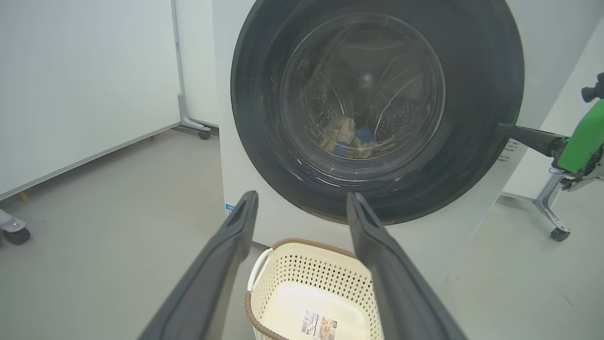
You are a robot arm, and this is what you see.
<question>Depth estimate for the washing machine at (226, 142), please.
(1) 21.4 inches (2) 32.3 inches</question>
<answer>1</answer>
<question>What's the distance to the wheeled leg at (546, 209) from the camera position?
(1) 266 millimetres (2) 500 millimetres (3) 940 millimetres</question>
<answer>3</answer>
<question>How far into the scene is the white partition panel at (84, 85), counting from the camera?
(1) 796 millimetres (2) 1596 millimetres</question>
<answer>1</answer>
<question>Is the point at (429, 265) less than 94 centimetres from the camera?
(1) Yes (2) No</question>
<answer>1</answer>
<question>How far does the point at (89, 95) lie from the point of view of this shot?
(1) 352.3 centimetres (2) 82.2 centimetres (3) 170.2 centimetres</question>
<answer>2</answer>
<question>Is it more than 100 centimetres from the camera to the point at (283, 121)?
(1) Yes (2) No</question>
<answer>2</answer>
